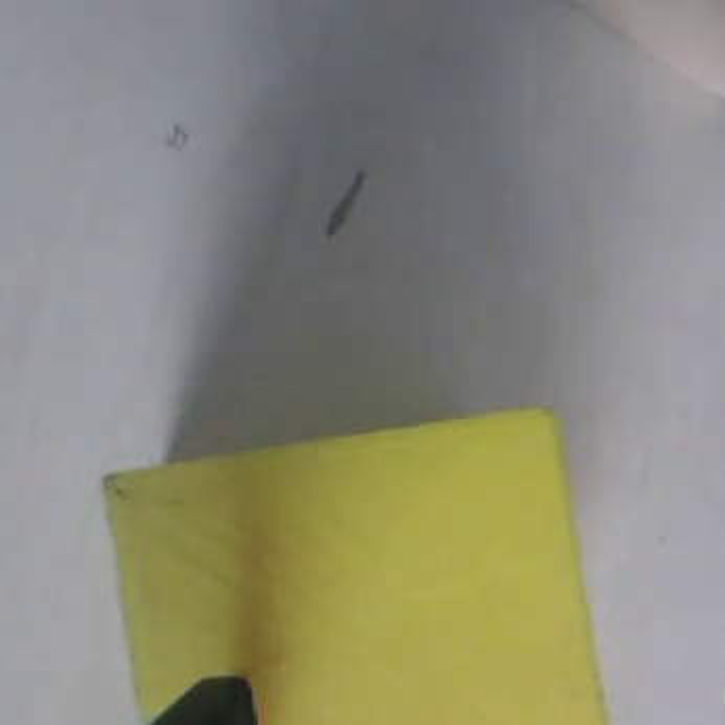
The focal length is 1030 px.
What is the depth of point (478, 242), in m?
0.203
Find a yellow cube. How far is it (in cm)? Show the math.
Location: (386, 577)
Endpoints: (142, 706), (589, 633)
Size in pixels = sqrt((589 - 142)^2 + (706 - 633)^2) = 453 px
True size ≈ 5.9 cm
Distance = focal length * true size / size in pixels = 1030 * 5.9 / 453 = 13.4 cm
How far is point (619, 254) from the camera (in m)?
0.208
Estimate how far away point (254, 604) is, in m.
0.134
